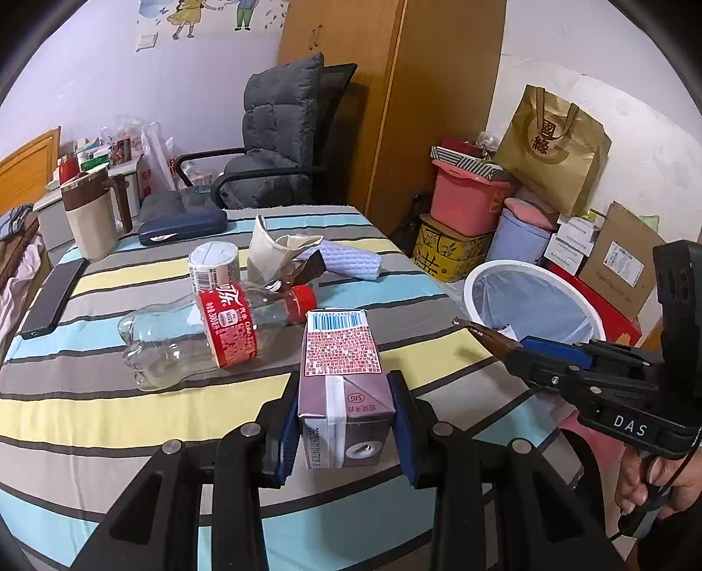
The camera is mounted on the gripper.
Can you tell me whether pixel (135, 241) or pixel (342, 524) is closer to the camera?
=> pixel (342, 524)
Tell me which of pixel (350, 260) and pixel (309, 184) sits nearer to the lens.
=> pixel (350, 260)
What distance is pixel (204, 104) from the camera at?
=> 80.9 centimetres
Which of pixel (497, 152) and pixel (357, 499) is at the front, depth-wise?
=> pixel (357, 499)
I'd like to know the distance between pixel (204, 104) and pixel (357, 499).
=> 137.2 centimetres
Taking depth into account, what's the distance between pixel (309, 184) and pixel (342, 524)?
=> 66.0 centimetres
